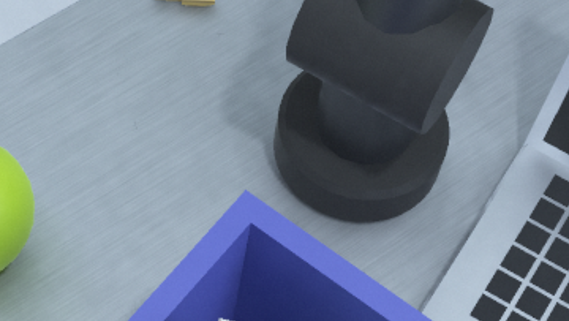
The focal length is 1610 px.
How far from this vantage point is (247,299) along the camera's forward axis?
32.38 inches

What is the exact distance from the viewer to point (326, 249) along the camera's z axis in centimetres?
75.6

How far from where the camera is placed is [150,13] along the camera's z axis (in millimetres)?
1022

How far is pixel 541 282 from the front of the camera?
3.078 ft

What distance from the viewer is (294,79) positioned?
969 mm

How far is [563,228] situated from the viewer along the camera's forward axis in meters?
0.958
